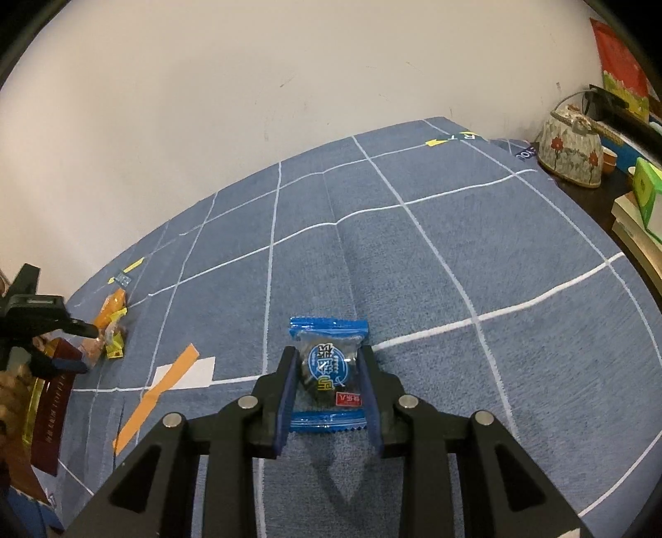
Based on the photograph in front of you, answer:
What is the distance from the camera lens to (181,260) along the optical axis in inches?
11.44

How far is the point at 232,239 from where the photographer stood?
26.9cm

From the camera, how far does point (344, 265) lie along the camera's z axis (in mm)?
180

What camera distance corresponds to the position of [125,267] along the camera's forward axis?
0.390m

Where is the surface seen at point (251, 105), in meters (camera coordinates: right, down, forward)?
(-0.118, -0.285, 0.315)

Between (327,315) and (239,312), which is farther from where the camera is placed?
(239,312)

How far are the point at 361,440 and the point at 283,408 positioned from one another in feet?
0.174

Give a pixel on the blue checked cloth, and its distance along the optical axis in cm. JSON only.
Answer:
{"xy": [435, 231], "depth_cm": 17.2}

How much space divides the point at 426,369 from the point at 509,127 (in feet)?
1.699

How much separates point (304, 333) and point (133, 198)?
51.5cm

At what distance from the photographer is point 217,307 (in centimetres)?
20.1

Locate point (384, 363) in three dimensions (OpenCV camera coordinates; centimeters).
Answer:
(3.0, 3.9, 12.4)

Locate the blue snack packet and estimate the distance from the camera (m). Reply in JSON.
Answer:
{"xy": [329, 372], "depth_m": 0.111}

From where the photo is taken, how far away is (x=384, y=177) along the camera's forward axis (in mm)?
246

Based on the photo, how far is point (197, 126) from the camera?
324 millimetres

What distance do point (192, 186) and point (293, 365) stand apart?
440 mm

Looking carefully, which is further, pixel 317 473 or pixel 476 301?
pixel 476 301

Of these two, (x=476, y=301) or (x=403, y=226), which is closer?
(x=476, y=301)

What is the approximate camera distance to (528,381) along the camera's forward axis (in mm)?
87
